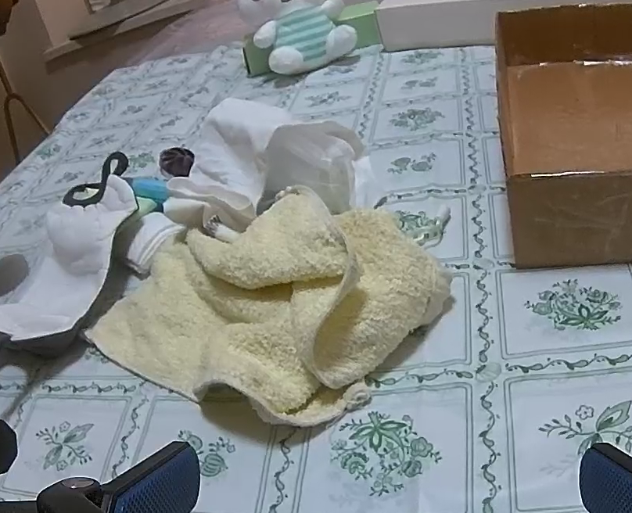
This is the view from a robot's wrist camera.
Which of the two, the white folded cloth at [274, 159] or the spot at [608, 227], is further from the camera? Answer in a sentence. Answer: Of the white folded cloth at [274, 159] and the spot at [608, 227], the one sitting further away is the white folded cloth at [274, 159].
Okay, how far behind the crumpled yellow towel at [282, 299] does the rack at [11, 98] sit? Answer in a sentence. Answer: Seen from the camera, the rack at [11, 98] lies further off than the crumpled yellow towel at [282, 299] by about 129.1cm.
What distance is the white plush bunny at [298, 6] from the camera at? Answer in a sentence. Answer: The distance between the lens and the white plush bunny at [298, 6] is 66.5cm.
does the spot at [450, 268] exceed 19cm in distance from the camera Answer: Yep.
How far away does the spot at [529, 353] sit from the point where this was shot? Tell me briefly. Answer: Measured from the camera, the spot at [529, 353] is 28.1cm away.
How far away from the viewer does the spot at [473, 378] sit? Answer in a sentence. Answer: Along the camera's viewing axis, the spot at [473, 378] is 28.1cm out.
